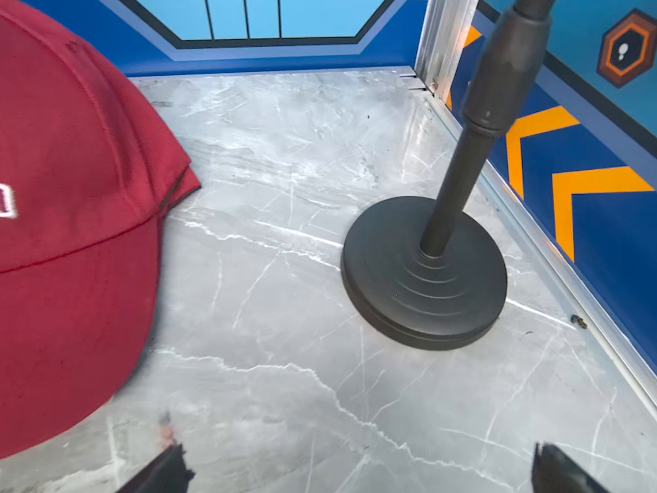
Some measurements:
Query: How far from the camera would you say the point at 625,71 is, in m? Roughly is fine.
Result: 0.25 m.
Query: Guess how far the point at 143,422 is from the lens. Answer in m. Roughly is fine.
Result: 0.18 m.
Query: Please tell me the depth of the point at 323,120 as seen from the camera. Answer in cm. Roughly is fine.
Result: 35 cm.
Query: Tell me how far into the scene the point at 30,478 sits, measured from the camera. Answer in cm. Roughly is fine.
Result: 17 cm.
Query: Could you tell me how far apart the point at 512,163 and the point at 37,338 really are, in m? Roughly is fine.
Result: 0.42 m.
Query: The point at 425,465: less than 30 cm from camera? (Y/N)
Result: Y.
